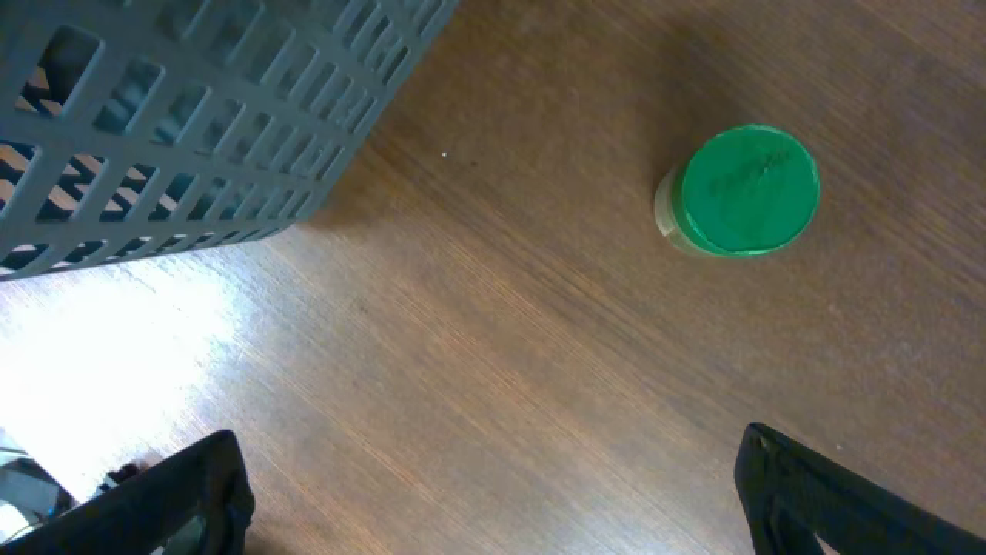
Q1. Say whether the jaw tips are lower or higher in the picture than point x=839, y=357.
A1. lower

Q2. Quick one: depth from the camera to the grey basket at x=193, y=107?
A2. ~181 millimetres

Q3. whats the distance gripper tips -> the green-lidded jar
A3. ~212 millimetres

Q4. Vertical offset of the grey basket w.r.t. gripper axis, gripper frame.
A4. 49 millimetres up

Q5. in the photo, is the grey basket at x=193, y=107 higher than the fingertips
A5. yes

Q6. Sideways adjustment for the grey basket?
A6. 110 millimetres to the left

